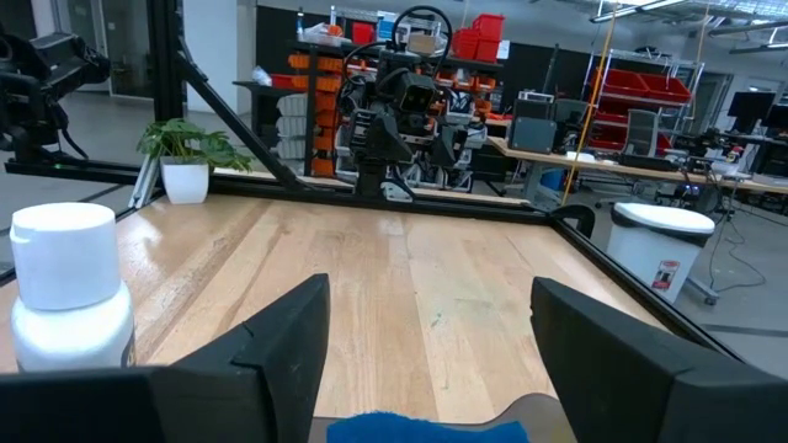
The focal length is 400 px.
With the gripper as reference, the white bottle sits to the left.
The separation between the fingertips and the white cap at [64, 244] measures 11.2 centimeters.
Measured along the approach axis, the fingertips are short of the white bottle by 1.3 centimeters.
